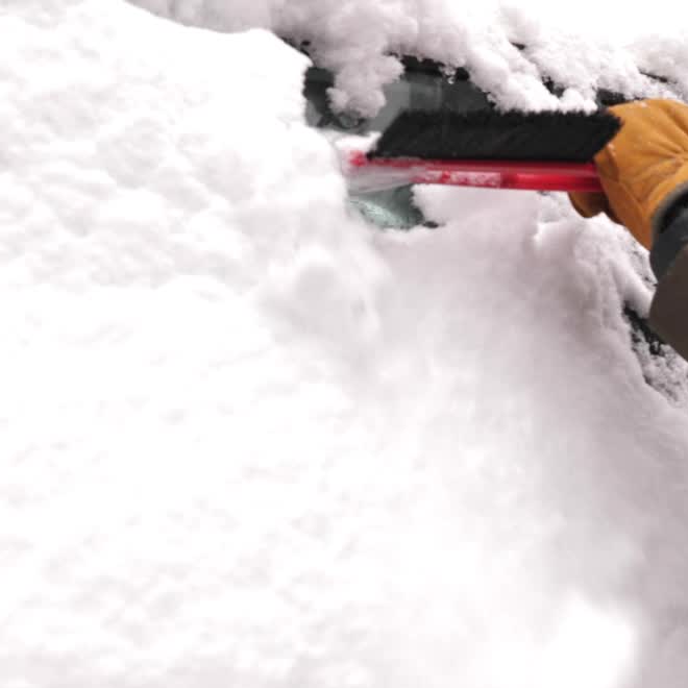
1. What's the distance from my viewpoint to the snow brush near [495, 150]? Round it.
around 102 cm
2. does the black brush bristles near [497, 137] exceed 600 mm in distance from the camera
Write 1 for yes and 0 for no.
1
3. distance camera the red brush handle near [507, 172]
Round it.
around 103 cm
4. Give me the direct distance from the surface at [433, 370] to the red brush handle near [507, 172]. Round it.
around 20 cm
